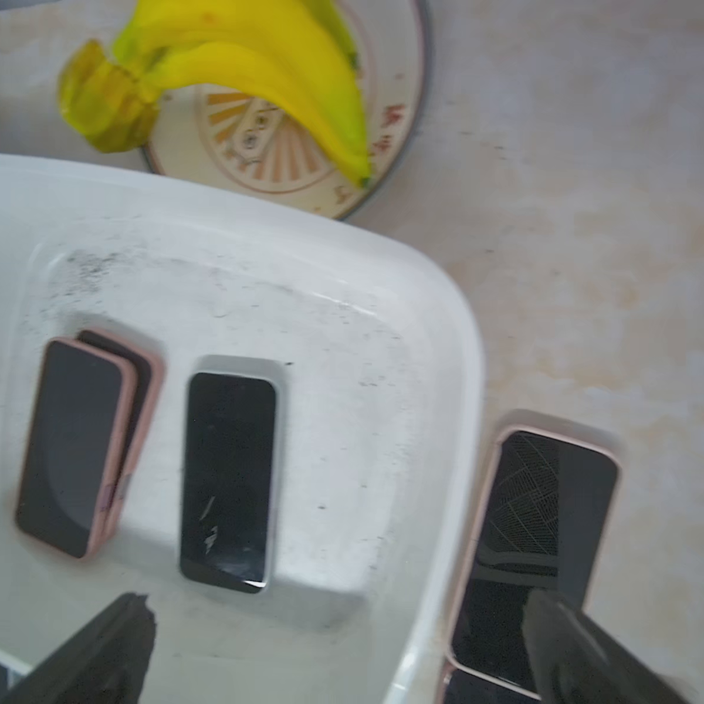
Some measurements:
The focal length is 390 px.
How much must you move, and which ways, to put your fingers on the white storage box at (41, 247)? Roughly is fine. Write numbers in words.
Two hundred eleven millimetres left, thirty-six millimetres up and two hundred fifteen millimetres forward
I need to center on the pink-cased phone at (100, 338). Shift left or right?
Left
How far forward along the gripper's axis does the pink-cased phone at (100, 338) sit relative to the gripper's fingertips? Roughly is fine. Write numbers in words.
Two hundred nine millimetres
